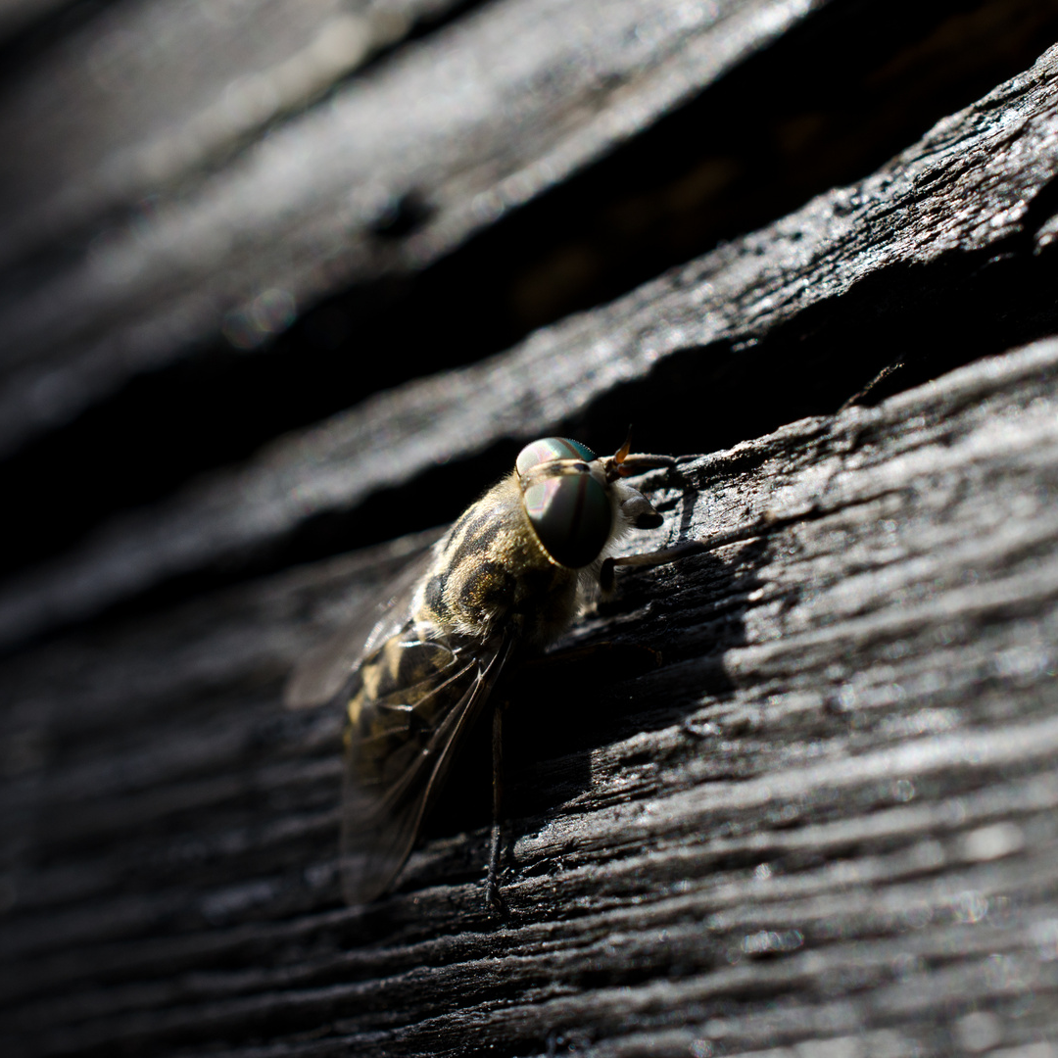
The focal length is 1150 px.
Looking at this photo, what's the depth of the spot at (x=1027, y=248) in m? Tell me briefly. From the viewpoint of this photo, the spot at (x=1027, y=248) is 0.028 metres away.
Give the depth of the fly relative to the camera. Give it in m. Tell me briefly. Relative to the camera, the fly sits at a depth of 0.041 metres.
How far is it from the spot at (x=1027, y=248) over to the fly near (x=471, y=640) in m? Tell me briefly. The distance from the spot at (x=1027, y=248) to the fly near (x=471, y=640) is 0.023 metres.
How long would a straight line from the spot at (x=558, y=375) to the spot at (x=25, y=498) be in m? Tell me briefly. The distance separating the spot at (x=558, y=375) and the spot at (x=25, y=498) is roughly 0.025 metres.
